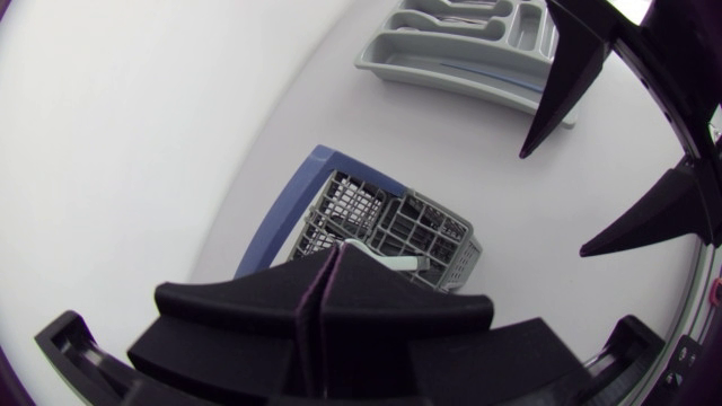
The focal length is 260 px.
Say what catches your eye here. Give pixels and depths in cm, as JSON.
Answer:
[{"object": "organizer", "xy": [451, 51], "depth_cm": 34.3}, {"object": "basket", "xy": [389, 230], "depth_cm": 19.9}]

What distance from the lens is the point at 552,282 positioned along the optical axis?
0.636 ft

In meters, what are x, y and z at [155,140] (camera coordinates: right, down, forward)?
(-0.450, -0.100, 0.458)

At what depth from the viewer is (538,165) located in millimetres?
244

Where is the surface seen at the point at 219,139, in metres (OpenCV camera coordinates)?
(-0.328, -0.112, 0.575)

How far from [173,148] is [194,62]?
207mm

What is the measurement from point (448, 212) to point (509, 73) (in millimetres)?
266

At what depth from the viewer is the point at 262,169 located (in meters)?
0.56

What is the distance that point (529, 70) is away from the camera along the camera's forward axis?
0.866 feet

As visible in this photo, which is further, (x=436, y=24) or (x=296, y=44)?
(x=296, y=44)

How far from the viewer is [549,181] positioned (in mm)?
230

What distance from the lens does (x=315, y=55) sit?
2.055 ft

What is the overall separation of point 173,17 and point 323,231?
0.56 m

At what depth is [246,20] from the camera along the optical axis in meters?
0.49

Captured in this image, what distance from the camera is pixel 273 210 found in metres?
0.14

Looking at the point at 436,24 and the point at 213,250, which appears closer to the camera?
the point at 436,24

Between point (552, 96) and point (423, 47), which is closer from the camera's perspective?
point (552, 96)

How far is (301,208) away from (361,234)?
90 millimetres
